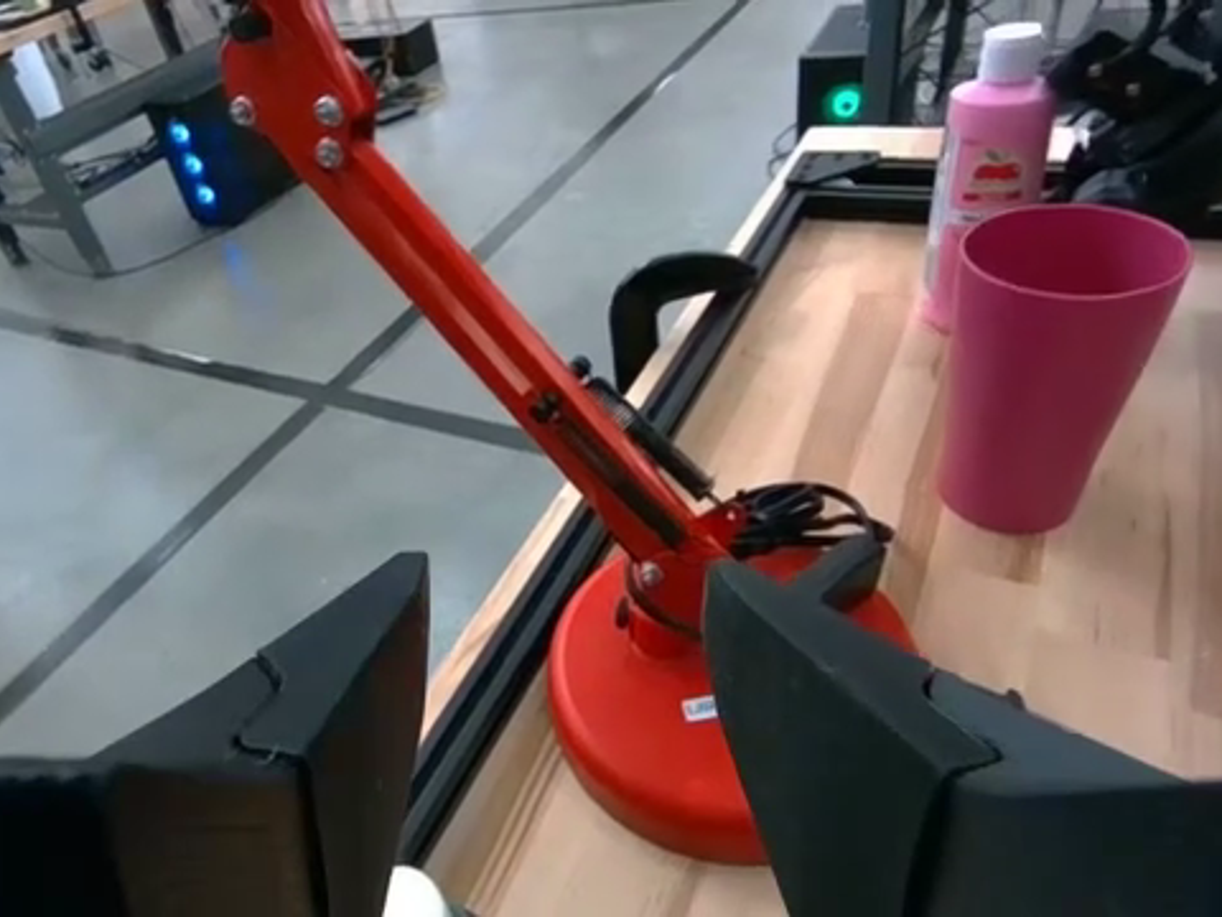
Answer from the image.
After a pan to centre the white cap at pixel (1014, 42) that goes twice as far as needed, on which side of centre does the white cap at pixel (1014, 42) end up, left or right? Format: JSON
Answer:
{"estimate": "left"}
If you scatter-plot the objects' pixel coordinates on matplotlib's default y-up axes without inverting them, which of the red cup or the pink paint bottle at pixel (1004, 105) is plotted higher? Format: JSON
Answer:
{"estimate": "the red cup"}
